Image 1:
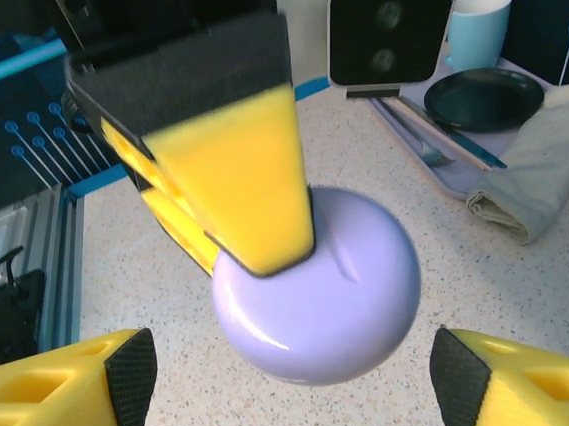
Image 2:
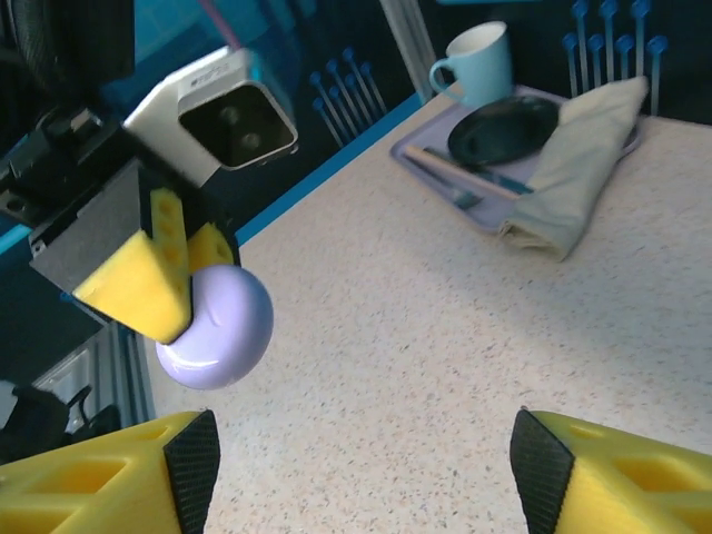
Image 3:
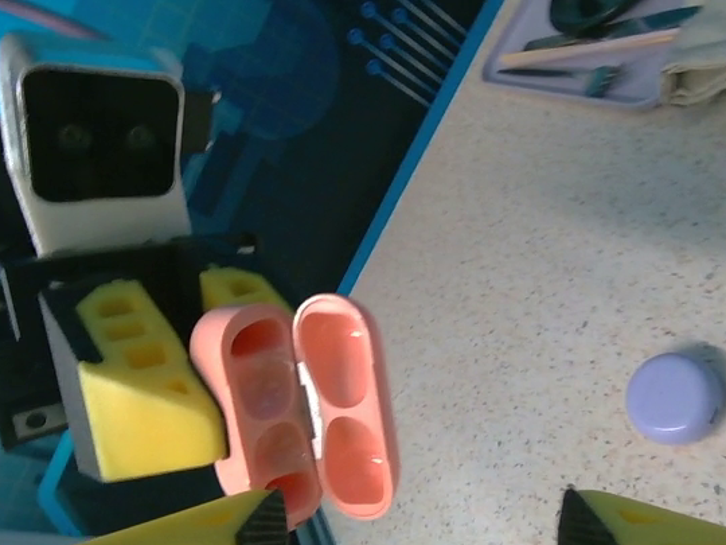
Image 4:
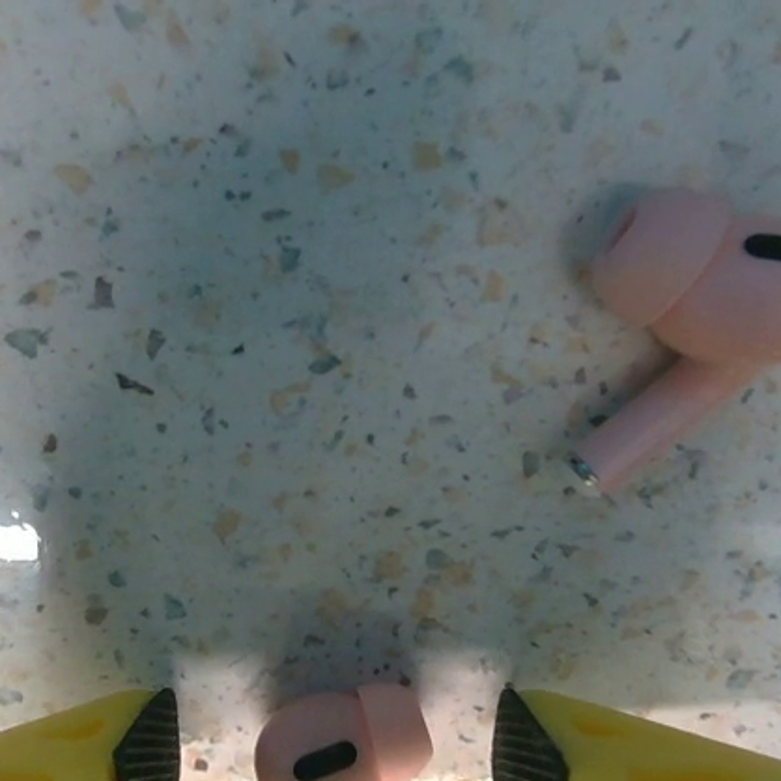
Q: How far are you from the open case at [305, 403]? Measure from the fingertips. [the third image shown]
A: approximately 0.053 m
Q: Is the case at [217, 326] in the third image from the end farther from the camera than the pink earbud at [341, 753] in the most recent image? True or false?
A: true
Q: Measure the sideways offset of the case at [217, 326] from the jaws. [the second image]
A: 0.053 m to the left
